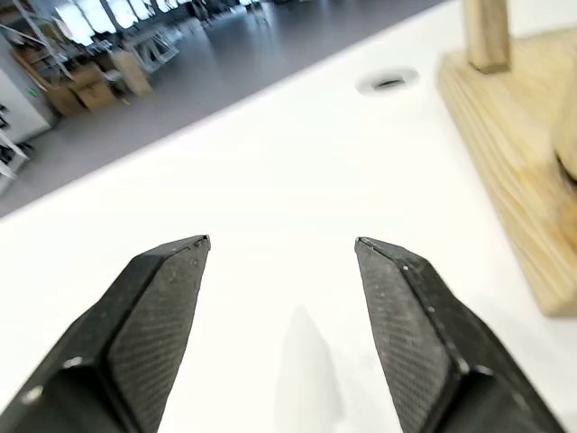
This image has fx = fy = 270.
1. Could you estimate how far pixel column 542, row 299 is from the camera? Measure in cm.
10.6 cm
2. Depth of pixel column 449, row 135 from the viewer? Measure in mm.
197 mm
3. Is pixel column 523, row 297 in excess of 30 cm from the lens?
no
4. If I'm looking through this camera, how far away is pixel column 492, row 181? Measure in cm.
14.6 cm
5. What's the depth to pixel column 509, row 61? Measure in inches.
8.3 in
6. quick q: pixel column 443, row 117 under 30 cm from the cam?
yes
